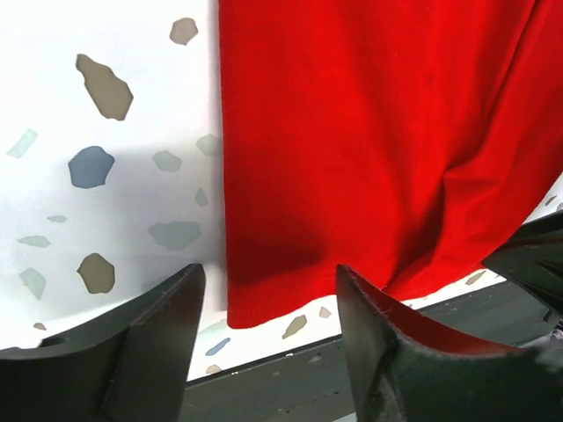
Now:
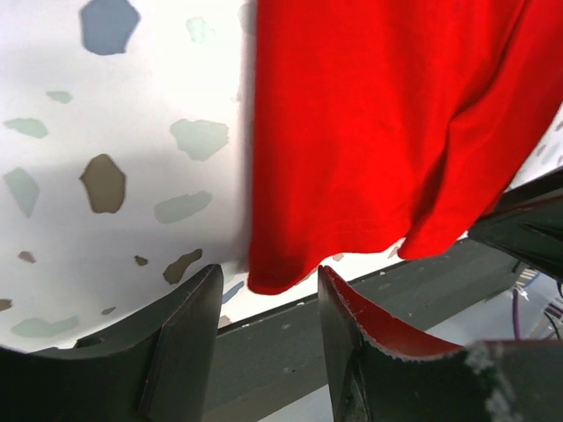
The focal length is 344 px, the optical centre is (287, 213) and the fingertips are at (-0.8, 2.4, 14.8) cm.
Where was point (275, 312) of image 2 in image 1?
[265, 361]
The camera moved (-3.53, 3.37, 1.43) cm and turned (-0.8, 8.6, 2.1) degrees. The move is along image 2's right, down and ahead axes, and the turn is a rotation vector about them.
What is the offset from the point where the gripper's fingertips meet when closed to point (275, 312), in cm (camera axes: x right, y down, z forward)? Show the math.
Same point in image 1: (265, 361)
Lens distortion: small
Without the rotation = (265, 361) rotated by (0.8, -8.6, -2.1) degrees = (218, 360)
Disparity in x = 218 − 275 = -57 px
Pixels from centre = 218 − 287 = -69 px
Depth = (focal length × move right − pixels from centre × move ahead) ÷ disparity = (344 × (-3.53) − (-69) × 1.43) ÷ (-57) = (-1214.32 − (-98.67)) ÷ (-57) = -1115.65 ÷ (-57) = 19.6 cm
Right of the camera = (x − centre x) × depth ÷ focal length = (275 − 287) × 19.6 ÷ 344 = -0.7 cm
Down from the camera = (y − centre y) × depth ÷ focal length = (312 − 213) × 19.6 ÷ 344 = 5.6 cm
Offset = (right, down, depth) − fingertips = (-0.7, 5.6, 19.6) − (-0.8, 2.4, 14.8) = (0.1, 3.2, 4.8) cm
Would closing now pinch that exact spot? no
